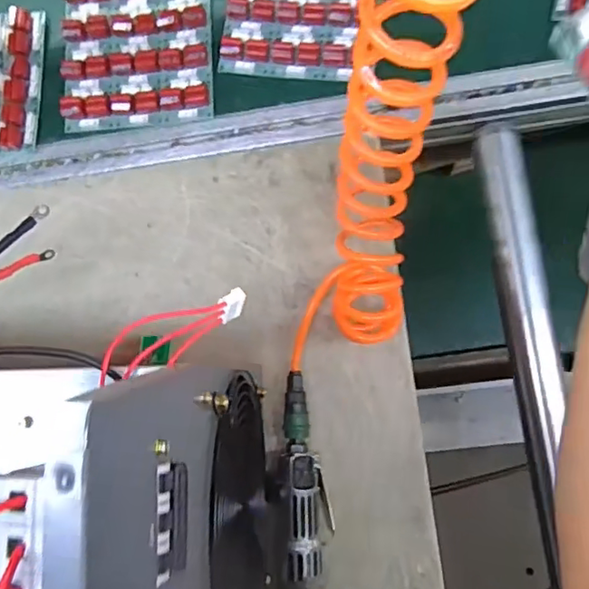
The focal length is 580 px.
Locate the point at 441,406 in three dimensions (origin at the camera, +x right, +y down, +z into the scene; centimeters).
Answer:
(20.8, 15.9, 82.2)

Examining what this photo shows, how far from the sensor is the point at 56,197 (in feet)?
2.09

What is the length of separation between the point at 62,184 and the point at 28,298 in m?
0.13

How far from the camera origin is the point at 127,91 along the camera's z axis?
24.25 inches

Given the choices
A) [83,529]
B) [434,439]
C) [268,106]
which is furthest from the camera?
[434,439]

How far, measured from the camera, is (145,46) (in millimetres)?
632

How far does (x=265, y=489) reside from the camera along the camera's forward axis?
546 mm

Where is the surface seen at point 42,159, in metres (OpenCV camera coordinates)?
(-0.284, -0.151, 0.650)

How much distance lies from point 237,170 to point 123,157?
0.13 metres

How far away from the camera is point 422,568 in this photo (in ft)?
1.79

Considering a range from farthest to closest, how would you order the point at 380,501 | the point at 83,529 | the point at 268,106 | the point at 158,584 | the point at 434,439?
the point at 434,439
the point at 268,106
the point at 380,501
the point at 158,584
the point at 83,529

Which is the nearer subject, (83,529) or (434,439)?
(83,529)

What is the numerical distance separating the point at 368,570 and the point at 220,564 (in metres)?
0.23

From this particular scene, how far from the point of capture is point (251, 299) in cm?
58.7

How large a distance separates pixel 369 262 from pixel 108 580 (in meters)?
0.37

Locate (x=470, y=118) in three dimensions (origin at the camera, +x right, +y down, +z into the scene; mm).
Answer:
(189, -189, 623)

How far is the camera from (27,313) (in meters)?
0.61

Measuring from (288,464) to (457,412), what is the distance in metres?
0.36

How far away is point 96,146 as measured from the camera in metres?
0.64

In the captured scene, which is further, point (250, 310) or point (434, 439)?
point (434, 439)

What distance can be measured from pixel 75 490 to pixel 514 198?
52.9 cm

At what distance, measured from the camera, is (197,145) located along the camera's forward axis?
0.63m
